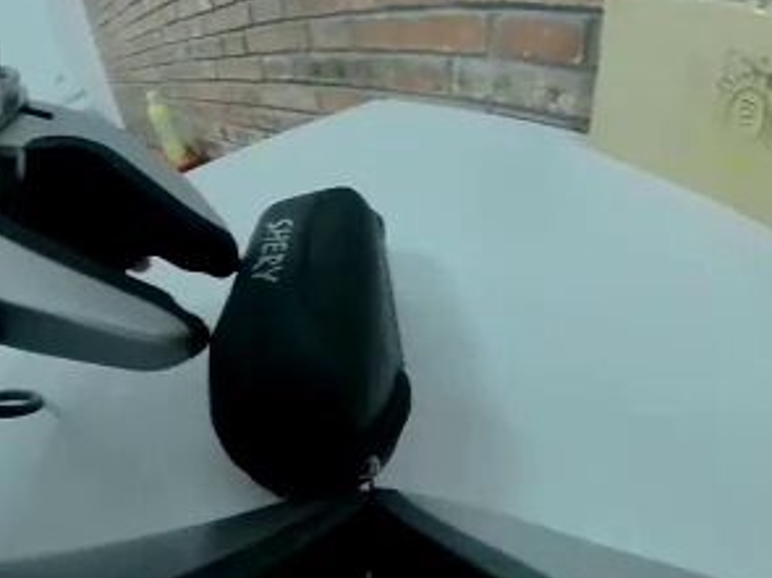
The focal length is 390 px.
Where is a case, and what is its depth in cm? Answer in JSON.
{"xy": [307, 336], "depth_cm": 12.7}
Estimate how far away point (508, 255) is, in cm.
25.2
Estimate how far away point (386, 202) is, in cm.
32.4
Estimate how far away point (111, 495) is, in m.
0.15
